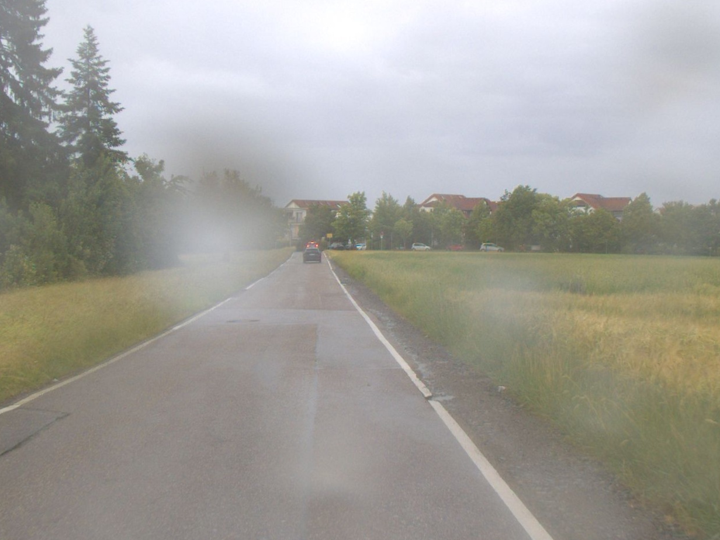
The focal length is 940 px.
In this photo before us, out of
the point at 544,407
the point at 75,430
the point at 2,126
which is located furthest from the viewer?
the point at 2,126

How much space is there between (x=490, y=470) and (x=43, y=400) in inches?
221

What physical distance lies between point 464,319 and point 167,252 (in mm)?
59920

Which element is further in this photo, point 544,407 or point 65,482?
point 544,407

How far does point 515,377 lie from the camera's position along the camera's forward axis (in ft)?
33.2

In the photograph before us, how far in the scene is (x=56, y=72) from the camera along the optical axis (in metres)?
51.7

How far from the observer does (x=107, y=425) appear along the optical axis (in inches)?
332

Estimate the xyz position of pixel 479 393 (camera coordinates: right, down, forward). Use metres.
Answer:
(1.29, 1.27, 10.26)

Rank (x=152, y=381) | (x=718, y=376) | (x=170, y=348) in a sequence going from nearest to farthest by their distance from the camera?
(x=718, y=376), (x=152, y=381), (x=170, y=348)

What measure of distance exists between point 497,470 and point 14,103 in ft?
165

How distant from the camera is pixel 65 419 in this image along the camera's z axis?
8999 mm

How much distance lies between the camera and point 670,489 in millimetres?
5927

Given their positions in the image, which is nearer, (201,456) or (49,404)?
(201,456)

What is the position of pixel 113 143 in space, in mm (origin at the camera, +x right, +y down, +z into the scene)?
(-15276, -7458, 57844)

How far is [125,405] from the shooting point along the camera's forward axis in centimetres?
959

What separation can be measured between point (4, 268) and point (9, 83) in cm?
1556

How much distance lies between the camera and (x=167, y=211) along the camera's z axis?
227 feet

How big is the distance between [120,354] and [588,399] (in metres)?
8.99

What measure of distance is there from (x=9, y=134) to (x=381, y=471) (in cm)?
5099

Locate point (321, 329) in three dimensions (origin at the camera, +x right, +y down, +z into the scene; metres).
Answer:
(-0.74, 1.11, 18.30)

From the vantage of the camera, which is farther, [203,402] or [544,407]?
[203,402]

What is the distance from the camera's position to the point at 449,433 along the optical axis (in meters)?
8.08

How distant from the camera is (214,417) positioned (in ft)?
28.7
